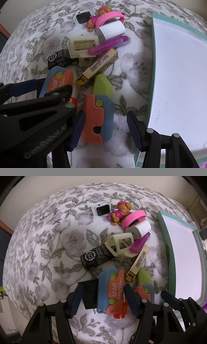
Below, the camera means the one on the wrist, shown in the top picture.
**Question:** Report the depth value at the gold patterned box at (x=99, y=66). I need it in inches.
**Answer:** About 5.4 inches

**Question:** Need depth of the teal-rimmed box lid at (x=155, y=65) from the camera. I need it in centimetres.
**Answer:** About 11.3 centimetres

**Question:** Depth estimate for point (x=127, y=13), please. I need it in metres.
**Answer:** About 0.196 metres

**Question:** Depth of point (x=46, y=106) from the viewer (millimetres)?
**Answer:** About 66 millimetres

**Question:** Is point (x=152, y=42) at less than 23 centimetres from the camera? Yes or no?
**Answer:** Yes

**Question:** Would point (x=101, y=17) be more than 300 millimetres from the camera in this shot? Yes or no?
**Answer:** No

